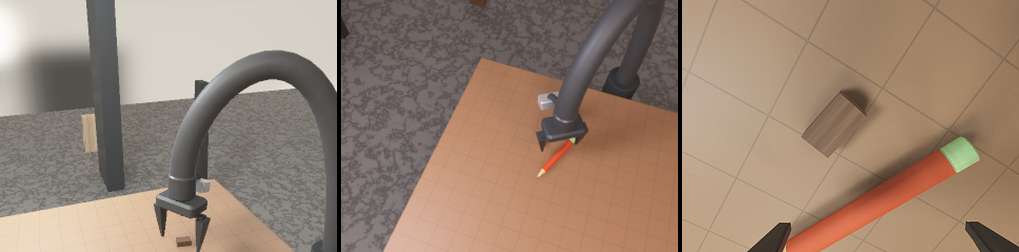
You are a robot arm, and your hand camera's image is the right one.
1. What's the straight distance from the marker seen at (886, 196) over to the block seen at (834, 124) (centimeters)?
Just about 5.0 centimeters.
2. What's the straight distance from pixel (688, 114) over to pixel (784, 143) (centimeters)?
Just about 5.5 centimeters.
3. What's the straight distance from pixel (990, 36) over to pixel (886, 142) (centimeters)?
Just about 7.6 centimeters.
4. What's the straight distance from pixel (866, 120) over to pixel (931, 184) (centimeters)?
Just about 4.9 centimeters.
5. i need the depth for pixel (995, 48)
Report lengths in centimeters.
Around 11.0 centimeters.
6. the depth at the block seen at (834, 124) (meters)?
About 0.109 meters.
